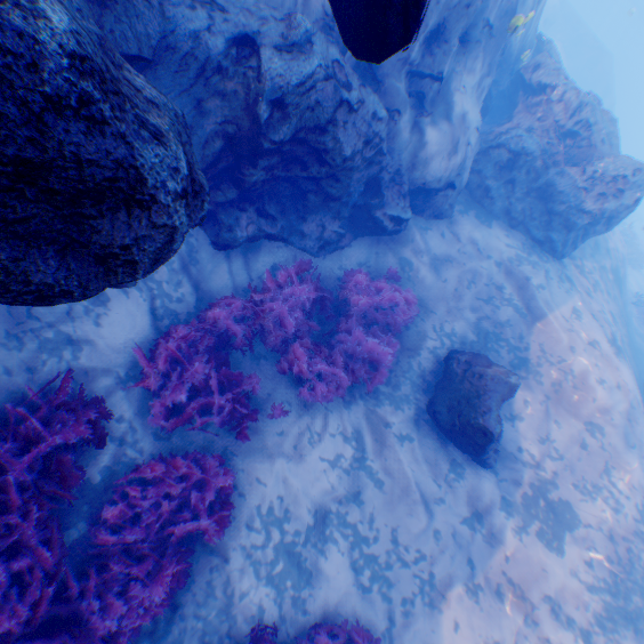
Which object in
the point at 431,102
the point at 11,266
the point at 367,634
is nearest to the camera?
the point at 11,266

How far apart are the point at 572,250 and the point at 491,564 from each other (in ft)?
30.6

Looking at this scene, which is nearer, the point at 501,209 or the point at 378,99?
the point at 378,99

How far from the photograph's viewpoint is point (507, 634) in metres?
6.22

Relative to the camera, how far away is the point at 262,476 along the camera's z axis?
19.4ft

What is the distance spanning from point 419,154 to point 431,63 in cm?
190

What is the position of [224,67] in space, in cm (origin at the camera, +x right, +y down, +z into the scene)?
(-136, -353, 491)

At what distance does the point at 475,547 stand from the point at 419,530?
1.06m

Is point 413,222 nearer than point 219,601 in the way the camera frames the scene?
No

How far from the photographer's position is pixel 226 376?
6.06 meters

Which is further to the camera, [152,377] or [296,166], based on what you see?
[296,166]

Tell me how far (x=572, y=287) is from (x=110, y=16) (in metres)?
11.8

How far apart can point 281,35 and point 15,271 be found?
4935mm

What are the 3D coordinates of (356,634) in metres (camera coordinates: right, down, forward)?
(0.50, 4.68, 5.66)

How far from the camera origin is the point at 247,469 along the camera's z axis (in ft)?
19.2

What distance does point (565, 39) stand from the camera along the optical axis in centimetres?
3570

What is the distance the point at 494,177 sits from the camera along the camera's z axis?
34.3ft

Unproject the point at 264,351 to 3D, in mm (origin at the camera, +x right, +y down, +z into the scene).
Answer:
(-1129, 550, 7014)

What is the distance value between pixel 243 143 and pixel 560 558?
9.18m

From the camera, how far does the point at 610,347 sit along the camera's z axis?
981 cm

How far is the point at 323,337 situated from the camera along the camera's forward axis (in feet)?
25.4

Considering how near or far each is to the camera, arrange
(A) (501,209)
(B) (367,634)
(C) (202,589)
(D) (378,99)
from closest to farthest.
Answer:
(C) (202,589) < (B) (367,634) < (D) (378,99) < (A) (501,209)

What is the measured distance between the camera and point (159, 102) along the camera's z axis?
2.75m
